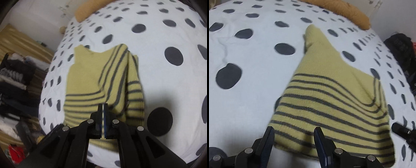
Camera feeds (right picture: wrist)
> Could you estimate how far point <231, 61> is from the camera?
19.7 centimetres
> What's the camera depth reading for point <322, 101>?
16.7 centimetres
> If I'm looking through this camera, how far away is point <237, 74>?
18.6 centimetres
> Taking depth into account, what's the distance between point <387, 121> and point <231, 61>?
35.9 centimetres
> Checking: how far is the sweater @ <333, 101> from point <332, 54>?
13.1 centimetres
